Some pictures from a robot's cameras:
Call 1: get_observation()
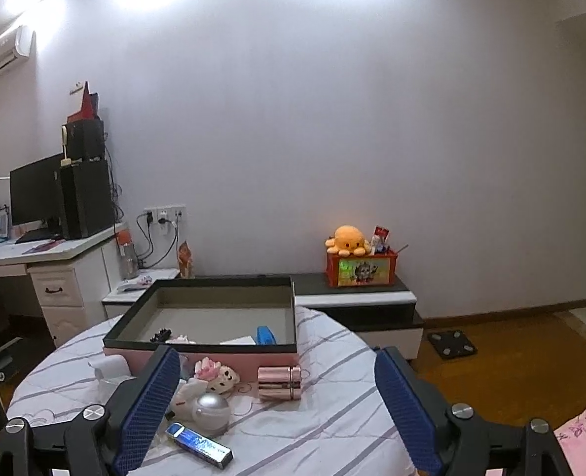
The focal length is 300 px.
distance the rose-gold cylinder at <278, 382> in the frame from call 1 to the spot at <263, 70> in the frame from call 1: 1.46 m.
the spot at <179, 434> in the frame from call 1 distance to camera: 0.26 m.
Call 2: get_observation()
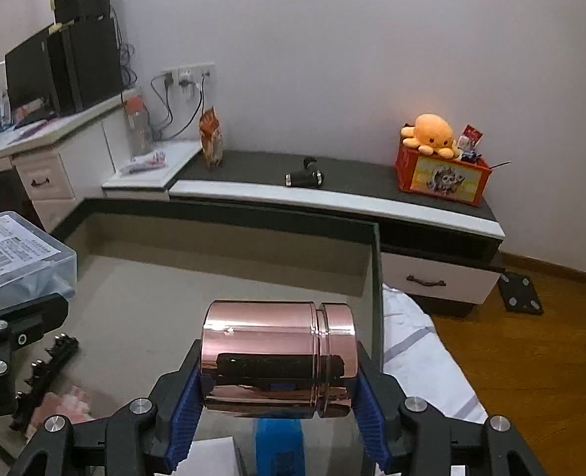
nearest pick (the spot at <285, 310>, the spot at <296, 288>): The spot at <285, 310>.
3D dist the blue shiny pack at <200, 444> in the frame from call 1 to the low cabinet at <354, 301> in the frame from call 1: 1.10 m.
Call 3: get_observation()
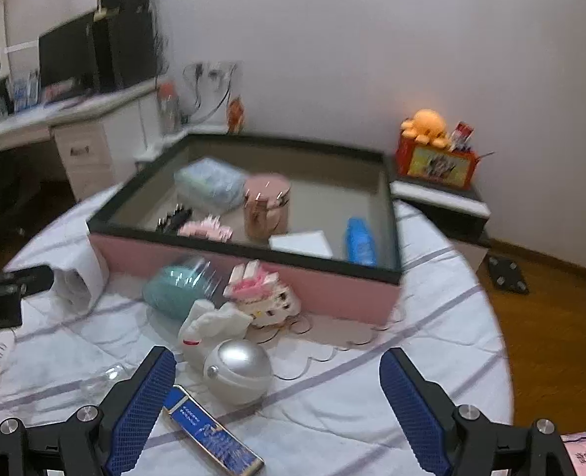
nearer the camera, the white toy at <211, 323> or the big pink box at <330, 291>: The white toy.
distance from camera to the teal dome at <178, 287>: 0.20 m.
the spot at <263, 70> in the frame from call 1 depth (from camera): 1.37 m.
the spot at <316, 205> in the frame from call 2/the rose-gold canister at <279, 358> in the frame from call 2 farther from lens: The spot at <316, 205> in the frame from call 2.
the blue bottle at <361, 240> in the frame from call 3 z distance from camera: 0.29 m.
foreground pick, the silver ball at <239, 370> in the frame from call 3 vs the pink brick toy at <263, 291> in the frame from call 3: The silver ball.
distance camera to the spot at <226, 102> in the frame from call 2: 1.13 m.
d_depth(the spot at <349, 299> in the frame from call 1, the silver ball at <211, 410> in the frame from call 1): 1.03 m.
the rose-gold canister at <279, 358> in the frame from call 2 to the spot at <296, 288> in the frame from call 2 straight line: 0.15 m.
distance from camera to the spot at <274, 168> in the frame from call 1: 1.49 m.
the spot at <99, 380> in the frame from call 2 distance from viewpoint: 0.16 m.
